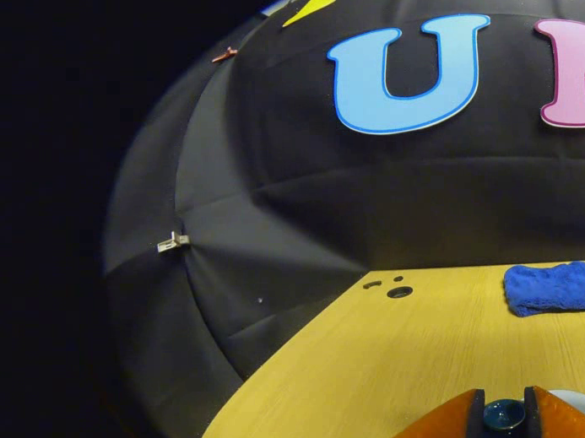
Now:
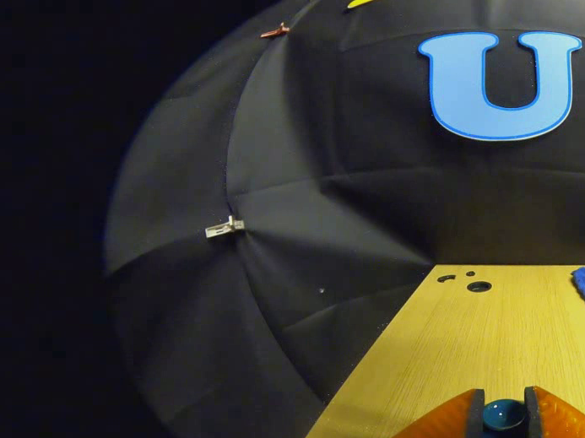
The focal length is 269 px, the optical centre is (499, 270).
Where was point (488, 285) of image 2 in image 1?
[409, 290]
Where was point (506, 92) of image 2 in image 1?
[407, 81]
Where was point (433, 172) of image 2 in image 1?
[345, 174]
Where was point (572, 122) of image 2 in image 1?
[484, 103]
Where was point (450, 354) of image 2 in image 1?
[337, 364]
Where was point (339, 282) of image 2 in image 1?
[276, 292]
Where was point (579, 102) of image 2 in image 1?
[490, 80]
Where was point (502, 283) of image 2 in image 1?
[425, 288]
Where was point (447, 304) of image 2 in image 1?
[362, 311]
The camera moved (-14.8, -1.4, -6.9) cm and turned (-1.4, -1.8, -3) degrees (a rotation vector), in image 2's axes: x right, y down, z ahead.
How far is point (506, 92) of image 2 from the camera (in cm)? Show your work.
In image 1: (407, 81)
Lens distortion: too large to triangulate
Depth by eye ≈ 42.3 cm
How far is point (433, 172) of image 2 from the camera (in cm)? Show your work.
In image 1: (345, 174)
Lens distortion: too large to triangulate
Depth by eye ≈ 53.2 cm
